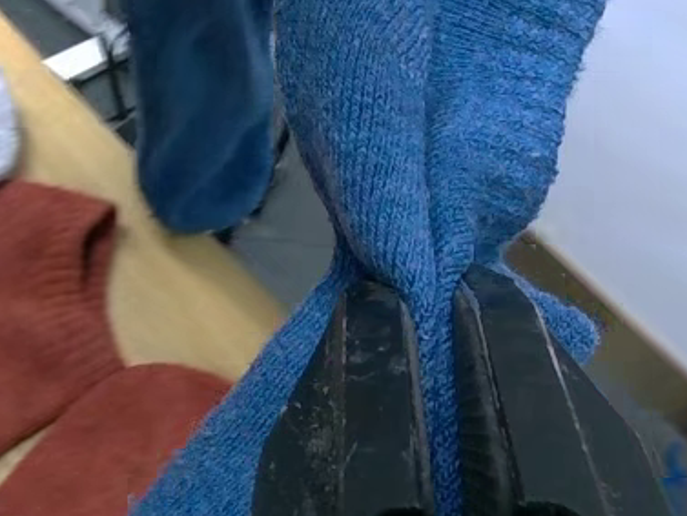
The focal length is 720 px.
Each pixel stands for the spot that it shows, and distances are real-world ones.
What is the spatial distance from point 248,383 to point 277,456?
3.9 centimetres

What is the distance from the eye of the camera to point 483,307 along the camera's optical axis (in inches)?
3.32

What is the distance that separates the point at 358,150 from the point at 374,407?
0.135 feet

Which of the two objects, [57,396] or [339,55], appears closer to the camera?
[339,55]

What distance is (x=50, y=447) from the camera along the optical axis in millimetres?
234

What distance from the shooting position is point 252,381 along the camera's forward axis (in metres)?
0.105

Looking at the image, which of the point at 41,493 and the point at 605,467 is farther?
the point at 41,493

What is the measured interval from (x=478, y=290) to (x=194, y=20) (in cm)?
20.1

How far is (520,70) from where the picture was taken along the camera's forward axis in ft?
0.373

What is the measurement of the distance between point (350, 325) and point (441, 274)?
0.066ft

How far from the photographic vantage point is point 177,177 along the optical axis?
0.939ft

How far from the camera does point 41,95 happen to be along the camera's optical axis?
1.012 feet

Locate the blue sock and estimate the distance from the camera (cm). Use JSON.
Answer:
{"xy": [407, 88], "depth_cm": 10.1}

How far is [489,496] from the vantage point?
66mm

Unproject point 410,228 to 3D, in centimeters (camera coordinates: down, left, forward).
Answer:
(-0.4, -0.9, 9.6)

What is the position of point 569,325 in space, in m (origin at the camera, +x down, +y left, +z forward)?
(0.009, -0.032, 0.101)

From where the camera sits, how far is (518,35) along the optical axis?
0.372 ft
